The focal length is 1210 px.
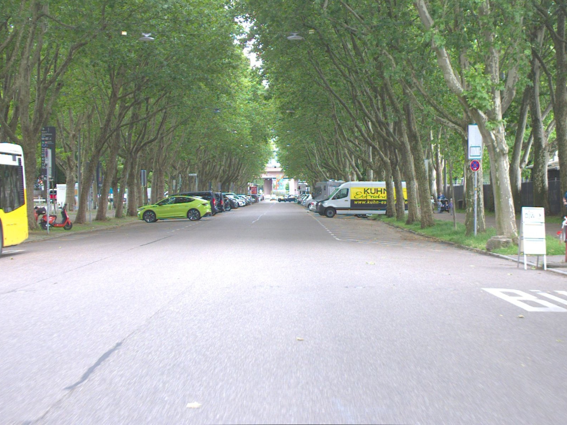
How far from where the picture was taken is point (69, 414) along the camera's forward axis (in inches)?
331

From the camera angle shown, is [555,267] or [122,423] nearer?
[122,423]

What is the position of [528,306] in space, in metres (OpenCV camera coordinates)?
(3.47, 1.32, 17.16)

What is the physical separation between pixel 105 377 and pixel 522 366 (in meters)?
3.74

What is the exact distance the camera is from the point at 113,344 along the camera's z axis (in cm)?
1235

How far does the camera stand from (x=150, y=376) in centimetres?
1010

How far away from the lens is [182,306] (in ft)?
54.4

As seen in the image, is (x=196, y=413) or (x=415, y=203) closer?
(x=196, y=413)

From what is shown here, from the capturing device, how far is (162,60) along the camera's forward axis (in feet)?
221

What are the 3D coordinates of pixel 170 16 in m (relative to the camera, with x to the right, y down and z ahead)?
(-4.77, -8.26, 51.41)

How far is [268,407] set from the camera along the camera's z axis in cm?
863

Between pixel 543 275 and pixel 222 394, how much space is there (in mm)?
16774

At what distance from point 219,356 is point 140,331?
91.2 inches

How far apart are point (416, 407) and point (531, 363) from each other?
280 centimetres

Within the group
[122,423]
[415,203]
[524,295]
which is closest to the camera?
[122,423]

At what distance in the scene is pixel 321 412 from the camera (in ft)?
28.0

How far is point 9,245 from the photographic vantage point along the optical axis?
3165cm

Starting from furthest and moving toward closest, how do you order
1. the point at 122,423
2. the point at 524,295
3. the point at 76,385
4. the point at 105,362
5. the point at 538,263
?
the point at 538,263 → the point at 524,295 → the point at 105,362 → the point at 76,385 → the point at 122,423

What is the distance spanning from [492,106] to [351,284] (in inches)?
733

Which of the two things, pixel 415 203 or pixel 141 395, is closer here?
pixel 141 395

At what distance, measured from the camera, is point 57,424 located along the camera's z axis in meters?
7.99

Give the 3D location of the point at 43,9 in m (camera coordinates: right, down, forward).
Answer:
(-10.32, -8.67, 52.37)

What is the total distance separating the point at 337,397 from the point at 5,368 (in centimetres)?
327
